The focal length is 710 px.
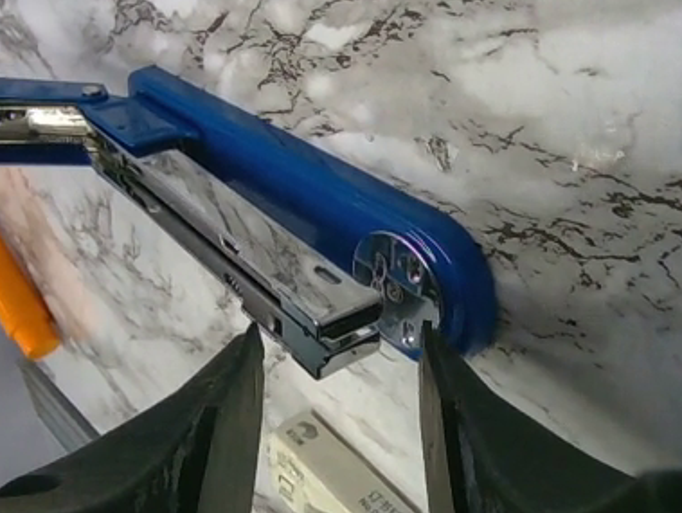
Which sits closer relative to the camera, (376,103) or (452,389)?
(452,389)

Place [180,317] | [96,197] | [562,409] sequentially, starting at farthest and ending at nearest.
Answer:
[96,197] > [180,317] > [562,409]

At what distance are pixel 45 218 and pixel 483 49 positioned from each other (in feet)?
1.207

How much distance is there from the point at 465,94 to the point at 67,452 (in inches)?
27.89

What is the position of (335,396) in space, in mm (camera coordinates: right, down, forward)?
(-1, 44, 221)

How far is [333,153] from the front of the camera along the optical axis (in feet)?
0.574

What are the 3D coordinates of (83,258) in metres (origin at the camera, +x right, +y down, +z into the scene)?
(-0.142, 0.001, 0.395)

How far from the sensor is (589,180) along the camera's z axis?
11.9 centimetres

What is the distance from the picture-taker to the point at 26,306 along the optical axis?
52.1 centimetres

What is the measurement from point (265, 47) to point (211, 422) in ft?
0.369

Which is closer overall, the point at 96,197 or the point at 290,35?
the point at 290,35

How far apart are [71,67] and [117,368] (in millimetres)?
194

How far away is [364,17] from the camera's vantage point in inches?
5.84

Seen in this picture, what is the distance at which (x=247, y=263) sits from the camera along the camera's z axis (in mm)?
164

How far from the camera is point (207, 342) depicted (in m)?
0.292

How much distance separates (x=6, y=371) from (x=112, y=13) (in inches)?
23.51

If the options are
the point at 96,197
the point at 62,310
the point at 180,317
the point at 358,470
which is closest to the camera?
the point at 358,470

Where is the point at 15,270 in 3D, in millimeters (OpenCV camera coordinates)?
(-242, 11, 534)

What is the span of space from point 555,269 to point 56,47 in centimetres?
25.5

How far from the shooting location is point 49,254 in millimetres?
459

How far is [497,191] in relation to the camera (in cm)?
13.7

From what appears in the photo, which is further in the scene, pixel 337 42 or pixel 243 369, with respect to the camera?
pixel 337 42

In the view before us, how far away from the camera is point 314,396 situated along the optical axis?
23.3 cm
